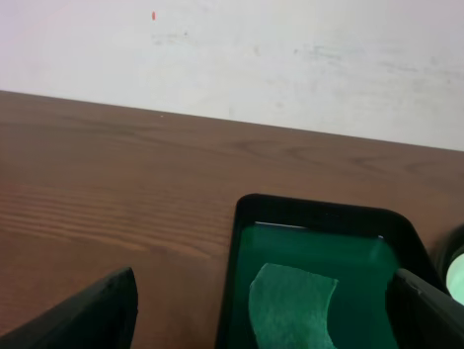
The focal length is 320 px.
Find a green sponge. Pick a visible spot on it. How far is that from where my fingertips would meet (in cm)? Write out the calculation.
Where the fingertips would meet: pixel (259, 285), depth ≈ 9.5 cm
Green sponge: pixel (290, 291), depth ≈ 25.9 cm
Forward = object depth - fingertip depth = 25.9 - 9.5 = 16.4 cm
Right of the fingertips ≈ 2.4 cm
Down from the fingertips ≈ 6.3 cm
Straight-line distance = √(forward² + right² + down²) = √(16.4² + 2.4² + 6.3²) = 17.7 cm
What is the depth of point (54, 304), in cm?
25.5
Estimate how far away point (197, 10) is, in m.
0.523
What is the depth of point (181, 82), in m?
0.586
